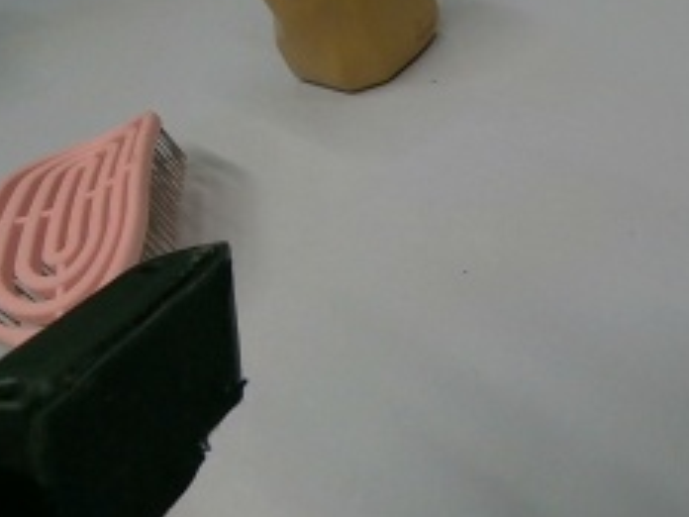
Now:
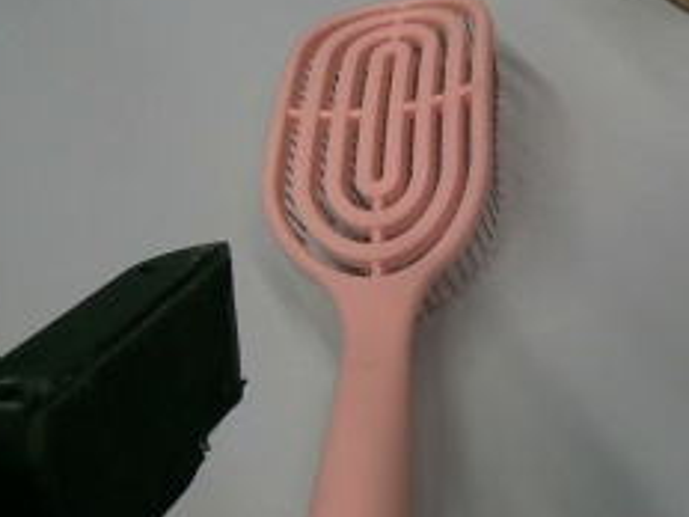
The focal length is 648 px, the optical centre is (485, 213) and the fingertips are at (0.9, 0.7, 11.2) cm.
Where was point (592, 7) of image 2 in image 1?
[277, 110]
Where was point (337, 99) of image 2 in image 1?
[32, 207]
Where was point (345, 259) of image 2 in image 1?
[33, 317]
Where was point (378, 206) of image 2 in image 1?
[61, 269]
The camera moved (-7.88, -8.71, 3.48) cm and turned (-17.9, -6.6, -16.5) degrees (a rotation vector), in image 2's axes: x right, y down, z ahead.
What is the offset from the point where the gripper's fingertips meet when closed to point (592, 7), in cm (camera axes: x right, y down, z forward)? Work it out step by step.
In image 1: (277, 110)
Lens distortion: small
Without the rotation = (277, 110) rotated by (17.9, 6.6, 16.5) degrees = (408, -159)
Shift in x = 408 − 592 = -184 px
Pixels from centre = 408 − 485 = -77 px
Depth = (focal length × move right − pixels from centre × move ahead) / shift = (648 × (-7.88) − (-77) × 3.48) / (-184) = (-5106.24 − (-267.96)) / (-184) = -4838.28 / (-184) = 26.3 cm
Right of the camera = (x − centre x) × depth / focal length = (592 − 485) × 26.3 / 648 = 4.3 cm
Down from the camera = (y − centre y) × depth / focal length = (7 − 213) × 26.3 / 648 = -8.4 cm
From the fingertips = (right, down, depth) − fingertips = (4.3, -8.4, 26.3) − (0.9, 0.7, 11.2) = (3.4, -9.1, 15.1) cm
Is that point where the fingertips would close? no
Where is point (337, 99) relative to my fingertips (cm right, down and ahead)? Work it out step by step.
In image 1: (32, 207)
Lens distortion: small
Without the rotation = (32, 207) rotated by (17.9, 6.6, 16.5) degrees = (152, -116)
Shift in y = -116 − 99 = -215 px
Pixels from centre = -116 − 213 = -329 px
Depth = (focal length × move down − pixels from centre × move ahead) / shift = (648 × (-8.71) − (-329) × 3.48) / (-215) = (-5644.08 − (-1144.92)) / (-215) = -4499.16 / (-215) = 20.9 cm
Right of the camera = (x − centre x) × depth / focal length = (337 − 485) × 20.9 / 648 = -4.8 cm
Down from the camera = (y − centre y) × depth / focal length = (99 − 213) × 20.9 / 648 = -3.7 cm
From the fingertips = (right, down, depth) − fingertips = (-4.8, -3.7, 20.9) − (0.9, 0.7, 11.2) = (-5.7, -4.4, 9.7) cm
Is that point where the fingertips would close? no
